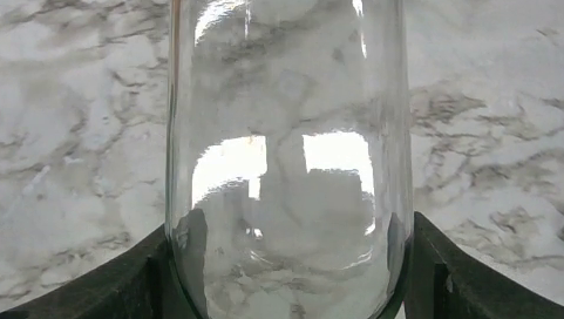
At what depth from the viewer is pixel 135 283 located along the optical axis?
9.4 cm

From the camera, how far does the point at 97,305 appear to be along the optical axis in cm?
8.3

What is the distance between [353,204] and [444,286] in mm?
44

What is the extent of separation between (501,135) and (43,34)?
1.217 ft

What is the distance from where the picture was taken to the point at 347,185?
0.427 feet

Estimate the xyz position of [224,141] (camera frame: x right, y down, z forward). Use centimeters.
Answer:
(-1.4, -0.5, 12.9)

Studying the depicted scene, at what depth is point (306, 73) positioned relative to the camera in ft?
0.428

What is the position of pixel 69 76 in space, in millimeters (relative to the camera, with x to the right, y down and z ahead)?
(-171, -67, 426)

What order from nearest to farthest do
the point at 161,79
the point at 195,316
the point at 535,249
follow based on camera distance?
the point at 195,316, the point at 535,249, the point at 161,79

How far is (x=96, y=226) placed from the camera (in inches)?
16.31

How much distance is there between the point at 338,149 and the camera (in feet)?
0.427

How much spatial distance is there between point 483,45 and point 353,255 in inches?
11.07

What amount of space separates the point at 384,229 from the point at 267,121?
0.041 metres

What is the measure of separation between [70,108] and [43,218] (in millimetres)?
92

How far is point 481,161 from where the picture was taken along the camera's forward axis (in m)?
0.351

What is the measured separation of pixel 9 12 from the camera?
0.442 metres

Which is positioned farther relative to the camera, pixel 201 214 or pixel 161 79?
pixel 161 79

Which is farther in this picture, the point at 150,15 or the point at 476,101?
the point at 150,15

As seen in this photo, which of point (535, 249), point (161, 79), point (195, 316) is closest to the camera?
point (195, 316)

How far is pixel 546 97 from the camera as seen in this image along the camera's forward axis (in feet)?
1.126

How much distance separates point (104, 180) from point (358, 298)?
329 mm

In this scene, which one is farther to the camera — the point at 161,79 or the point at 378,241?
the point at 161,79

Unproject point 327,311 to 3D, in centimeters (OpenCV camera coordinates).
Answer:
(1.2, 3.8, 12.6)
